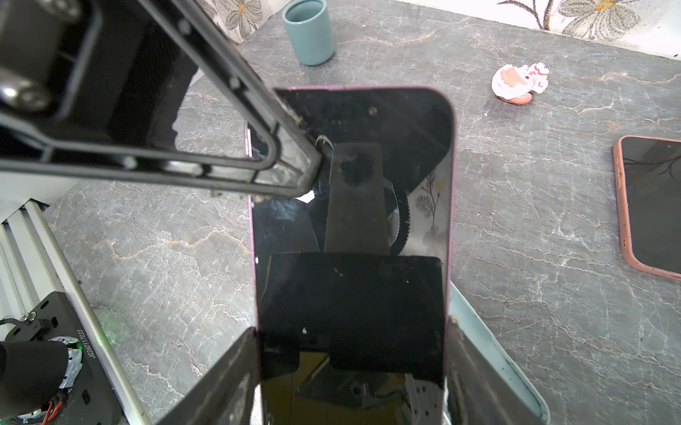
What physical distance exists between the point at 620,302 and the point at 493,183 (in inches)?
5.89

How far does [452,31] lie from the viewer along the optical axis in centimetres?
42.4

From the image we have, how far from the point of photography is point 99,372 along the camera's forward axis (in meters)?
0.27

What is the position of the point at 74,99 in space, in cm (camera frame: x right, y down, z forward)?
(-6.9, -2.5, 6.0)

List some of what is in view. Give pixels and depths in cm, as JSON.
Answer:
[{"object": "phone", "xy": [354, 290], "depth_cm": 8.6}]

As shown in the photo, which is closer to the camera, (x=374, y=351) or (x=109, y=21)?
(x=109, y=21)

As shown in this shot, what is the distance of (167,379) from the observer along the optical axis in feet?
0.85

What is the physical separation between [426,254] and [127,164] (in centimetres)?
9.2

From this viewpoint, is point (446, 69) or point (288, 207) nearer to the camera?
point (288, 207)

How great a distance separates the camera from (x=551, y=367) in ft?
0.69

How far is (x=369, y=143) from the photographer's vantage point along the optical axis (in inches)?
3.22

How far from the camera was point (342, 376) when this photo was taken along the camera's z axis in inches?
3.43

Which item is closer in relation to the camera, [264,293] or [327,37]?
[264,293]

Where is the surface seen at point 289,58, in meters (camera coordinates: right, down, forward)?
(-0.118, -0.266, 0.471)

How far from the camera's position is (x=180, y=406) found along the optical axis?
5.8 centimetres

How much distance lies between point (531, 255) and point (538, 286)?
29mm

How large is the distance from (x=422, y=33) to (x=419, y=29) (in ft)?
0.04

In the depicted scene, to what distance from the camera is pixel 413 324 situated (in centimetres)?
8.7
